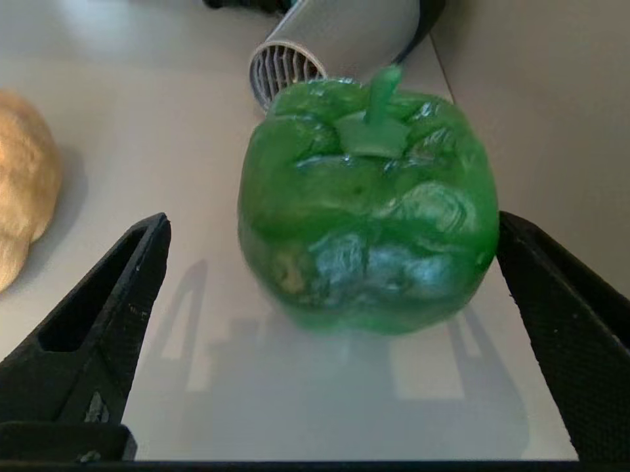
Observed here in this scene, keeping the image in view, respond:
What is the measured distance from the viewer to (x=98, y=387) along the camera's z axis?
2.89 inches

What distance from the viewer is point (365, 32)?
0.219 meters

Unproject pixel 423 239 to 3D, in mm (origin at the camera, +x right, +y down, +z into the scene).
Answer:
(24, 1, 96)

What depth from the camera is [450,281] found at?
0.327 ft

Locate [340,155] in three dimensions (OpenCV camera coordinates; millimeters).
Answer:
(6, -19, 98)

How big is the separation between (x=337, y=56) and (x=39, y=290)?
0.543 feet

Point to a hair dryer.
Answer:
(329, 40)

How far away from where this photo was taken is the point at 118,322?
8.3cm

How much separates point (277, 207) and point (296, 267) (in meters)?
0.015

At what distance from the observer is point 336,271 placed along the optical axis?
3.85 inches

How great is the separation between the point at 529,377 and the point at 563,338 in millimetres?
83

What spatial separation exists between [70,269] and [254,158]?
0.112 m

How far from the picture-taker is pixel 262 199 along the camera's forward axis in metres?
0.100

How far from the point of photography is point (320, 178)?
95 mm

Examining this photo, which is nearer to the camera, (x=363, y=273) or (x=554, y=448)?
(x=363, y=273)

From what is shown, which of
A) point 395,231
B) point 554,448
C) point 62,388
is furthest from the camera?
point 554,448

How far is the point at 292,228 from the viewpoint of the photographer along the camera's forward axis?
9.6 cm

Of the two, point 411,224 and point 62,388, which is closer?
point 62,388

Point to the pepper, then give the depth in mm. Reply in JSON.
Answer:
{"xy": [368, 202], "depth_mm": 93}
